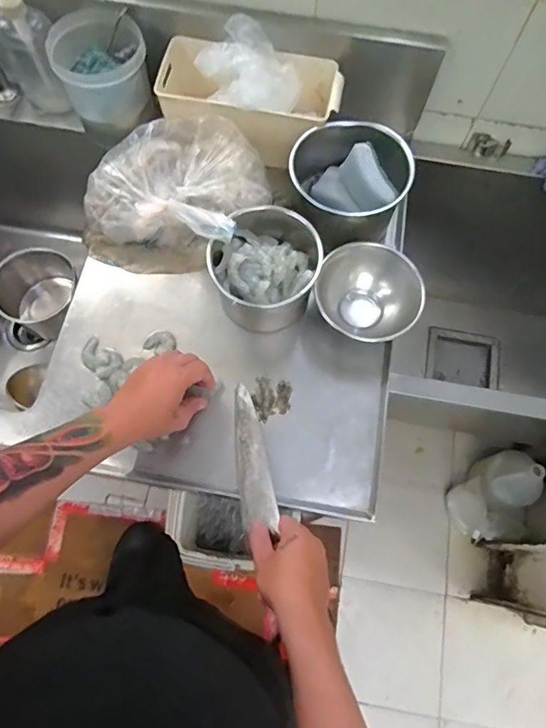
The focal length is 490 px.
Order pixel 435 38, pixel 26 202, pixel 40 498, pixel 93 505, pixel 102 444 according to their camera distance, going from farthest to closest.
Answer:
pixel 93 505 → pixel 26 202 → pixel 435 38 → pixel 102 444 → pixel 40 498

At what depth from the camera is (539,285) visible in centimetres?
119.3

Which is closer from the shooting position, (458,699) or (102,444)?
(102,444)

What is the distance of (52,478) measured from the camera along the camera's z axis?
1.631ft

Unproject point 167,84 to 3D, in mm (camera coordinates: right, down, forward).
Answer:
(-172, -457, 794)

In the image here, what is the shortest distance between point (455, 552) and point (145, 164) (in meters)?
1.311

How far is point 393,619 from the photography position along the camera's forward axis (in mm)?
1377

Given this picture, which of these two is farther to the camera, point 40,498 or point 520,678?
point 520,678

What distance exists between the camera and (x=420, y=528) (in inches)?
58.42

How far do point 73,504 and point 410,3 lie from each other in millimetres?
1416

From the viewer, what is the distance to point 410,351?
4.213ft

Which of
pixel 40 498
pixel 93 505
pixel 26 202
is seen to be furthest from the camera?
pixel 93 505

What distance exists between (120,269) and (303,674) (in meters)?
0.612

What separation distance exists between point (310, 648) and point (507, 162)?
0.856m

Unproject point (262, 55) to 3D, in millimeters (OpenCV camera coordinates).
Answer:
(-15, -447, 704)

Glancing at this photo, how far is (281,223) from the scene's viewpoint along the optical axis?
0.760m

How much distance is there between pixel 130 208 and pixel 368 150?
35.9 cm

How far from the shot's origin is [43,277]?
1148 mm

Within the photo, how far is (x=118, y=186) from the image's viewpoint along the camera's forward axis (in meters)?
0.728

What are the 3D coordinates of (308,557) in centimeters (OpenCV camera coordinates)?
(3.9, 21.6, 54.3)

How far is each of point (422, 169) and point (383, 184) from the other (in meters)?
0.288

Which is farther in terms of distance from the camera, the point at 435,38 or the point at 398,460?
the point at 398,460

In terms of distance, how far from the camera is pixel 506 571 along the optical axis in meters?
1.350
